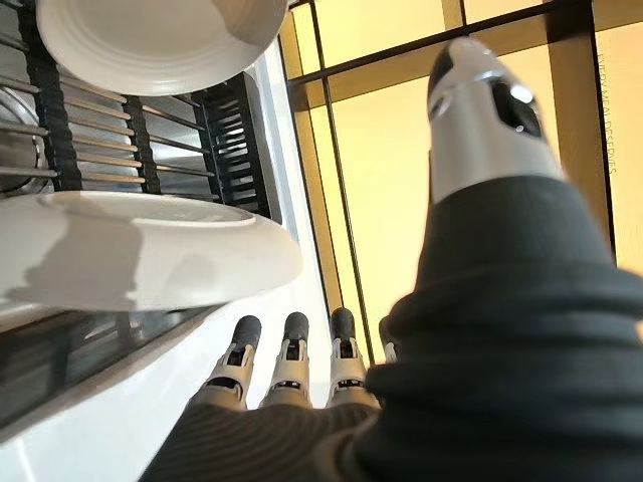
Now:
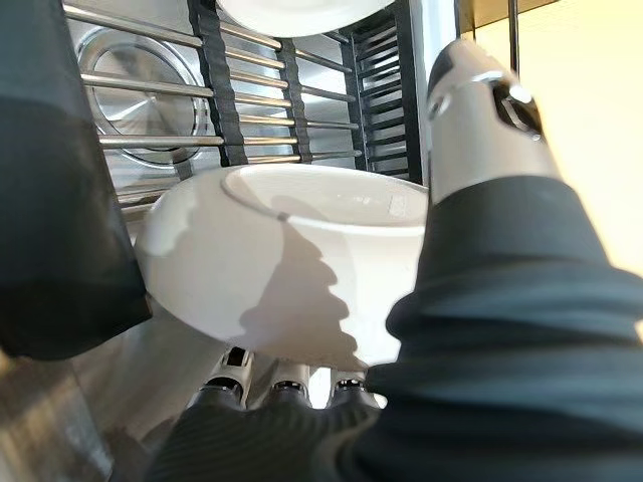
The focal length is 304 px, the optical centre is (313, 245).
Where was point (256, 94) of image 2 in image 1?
[99, 138]
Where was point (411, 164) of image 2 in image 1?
[260, 206]
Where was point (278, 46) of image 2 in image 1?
[124, 101]
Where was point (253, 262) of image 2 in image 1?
[50, 236]
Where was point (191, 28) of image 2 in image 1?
[29, 78]
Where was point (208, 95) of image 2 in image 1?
[42, 134]
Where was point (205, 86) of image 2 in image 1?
[40, 126]
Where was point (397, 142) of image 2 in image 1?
[248, 189]
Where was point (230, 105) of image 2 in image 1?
[67, 144]
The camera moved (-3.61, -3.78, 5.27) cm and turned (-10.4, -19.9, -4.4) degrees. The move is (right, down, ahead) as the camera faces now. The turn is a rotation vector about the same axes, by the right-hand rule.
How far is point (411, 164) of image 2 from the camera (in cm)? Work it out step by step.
Match in image 1: (260, 206)
Lens distortion: small
Without the rotation = (260, 206) rotated by (10.4, 19.9, 4.4) degrees = (372, 147)
Shift in x = 372 - 411 = -39 px
Pixels from centre = 372 - 313 = 59 px
Depth = (focal length * move right - pixels from centre * move ahead) / shift = (304 * (-3.61) - 59 * 5.27) / (-39) = (-1097.44 - 310.93) / (-39) = -1408.37 / (-39) = 36.1 cm
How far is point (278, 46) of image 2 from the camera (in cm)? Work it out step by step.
Match in image 1: (124, 101)
Lens distortion: small
Without the rotation = (124, 101) rotated by (10.4, 19.9, 4.4) degrees = (250, 42)
Shift in x = 250 - 278 = -28 px
Pixels from centre = 250 - 313 = -63 px
Depth = (focal length * move right - pixels from centre * move ahead) / shift = (304 * (-3.61) - (-63) * 5.27) / (-28) = (-1097.44 - (-332.01)) / (-28) = -765.43 / (-28) = 27.3 cm
